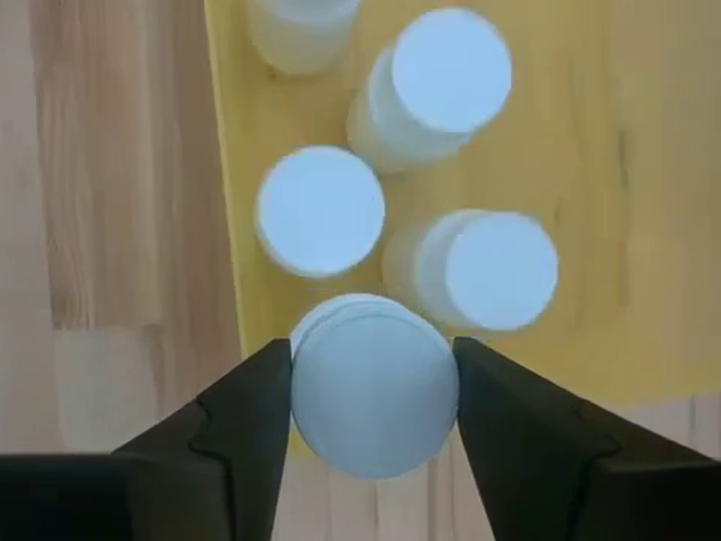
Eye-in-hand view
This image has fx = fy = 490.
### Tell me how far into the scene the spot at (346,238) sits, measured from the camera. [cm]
I'd say 14.2 cm.

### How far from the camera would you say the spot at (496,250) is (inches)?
Depth: 6.0 in.

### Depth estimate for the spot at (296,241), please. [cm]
Maybe 13.9 cm.

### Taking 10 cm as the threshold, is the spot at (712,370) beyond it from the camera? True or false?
true

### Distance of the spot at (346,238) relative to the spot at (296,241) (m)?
0.014 m or so.

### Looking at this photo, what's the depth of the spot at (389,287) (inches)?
Roughly 8.3 in from the viewpoint.

